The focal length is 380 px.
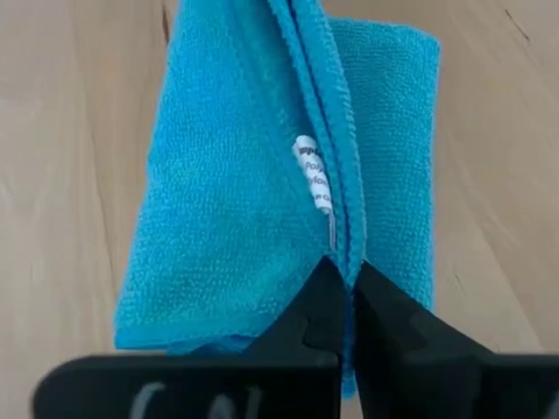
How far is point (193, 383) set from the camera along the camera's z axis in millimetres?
35

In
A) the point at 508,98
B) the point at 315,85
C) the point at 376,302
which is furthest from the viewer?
the point at 508,98

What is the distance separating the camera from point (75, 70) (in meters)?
0.19

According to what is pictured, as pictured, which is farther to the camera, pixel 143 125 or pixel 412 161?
pixel 143 125

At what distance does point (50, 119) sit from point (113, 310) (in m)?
0.09

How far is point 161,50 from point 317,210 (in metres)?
0.13

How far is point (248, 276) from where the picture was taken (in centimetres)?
11.0

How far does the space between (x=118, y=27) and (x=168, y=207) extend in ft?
0.40

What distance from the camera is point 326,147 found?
102 millimetres

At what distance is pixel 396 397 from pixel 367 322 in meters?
0.01

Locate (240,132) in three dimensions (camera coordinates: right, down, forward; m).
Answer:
(-0.012, -0.025, 0.122)

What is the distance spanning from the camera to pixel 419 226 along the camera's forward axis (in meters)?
0.12

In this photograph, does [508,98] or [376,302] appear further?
[508,98]

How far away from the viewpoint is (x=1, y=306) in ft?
0.49

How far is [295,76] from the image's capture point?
0.11 meters

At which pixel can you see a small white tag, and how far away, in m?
(311,176), 0.103 m

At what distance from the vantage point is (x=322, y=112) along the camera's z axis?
0.343ft

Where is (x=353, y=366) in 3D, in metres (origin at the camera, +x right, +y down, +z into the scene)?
(0.018, 0.038, 0.089)
